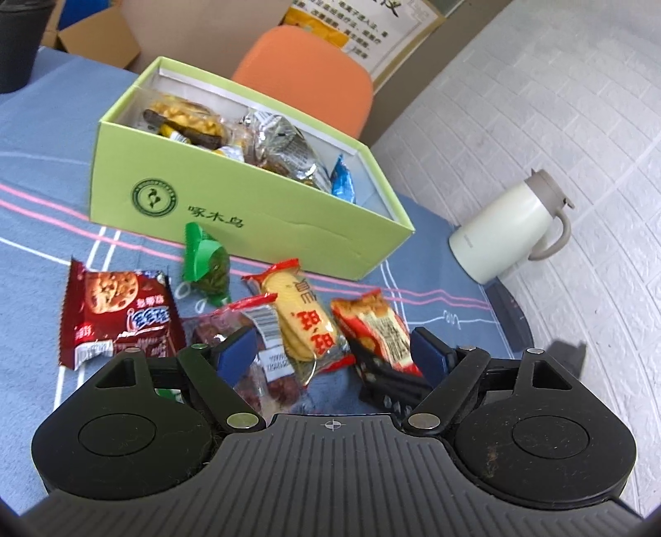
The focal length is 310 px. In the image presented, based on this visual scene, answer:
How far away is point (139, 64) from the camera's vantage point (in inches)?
21.50

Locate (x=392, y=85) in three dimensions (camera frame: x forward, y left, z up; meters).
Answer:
(1.019, -0.207, 0.659)

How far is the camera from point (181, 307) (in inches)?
7.88

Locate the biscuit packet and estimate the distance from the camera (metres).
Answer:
[304, 324], 0.220 metres

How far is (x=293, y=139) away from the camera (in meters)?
0.265

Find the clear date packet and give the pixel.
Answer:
[281, 383]

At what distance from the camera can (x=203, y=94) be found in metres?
0.273

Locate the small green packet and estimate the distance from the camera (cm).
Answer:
(206, 264), 19.4 cm

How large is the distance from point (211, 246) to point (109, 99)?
0.279 metres

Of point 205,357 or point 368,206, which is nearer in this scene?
point 205,357

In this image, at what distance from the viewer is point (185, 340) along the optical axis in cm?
16.7

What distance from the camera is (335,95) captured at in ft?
2.270

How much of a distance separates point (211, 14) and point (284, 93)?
11.91 inches

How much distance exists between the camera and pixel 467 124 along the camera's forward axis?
0.820 meters

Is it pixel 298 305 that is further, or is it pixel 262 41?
pixel 262 41

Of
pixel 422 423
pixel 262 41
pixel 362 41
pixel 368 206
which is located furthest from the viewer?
pixel 362 41

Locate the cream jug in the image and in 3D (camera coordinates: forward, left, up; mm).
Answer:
(508, 231), at (527, -329, 54)

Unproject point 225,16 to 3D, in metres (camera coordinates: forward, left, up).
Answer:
(0.545, 0.277, 0.603)

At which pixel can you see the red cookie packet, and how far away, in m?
[117,314], 0.142 m

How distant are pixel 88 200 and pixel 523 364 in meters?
0.297

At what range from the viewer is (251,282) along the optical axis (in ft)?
0.805

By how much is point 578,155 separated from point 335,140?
584 millimetres
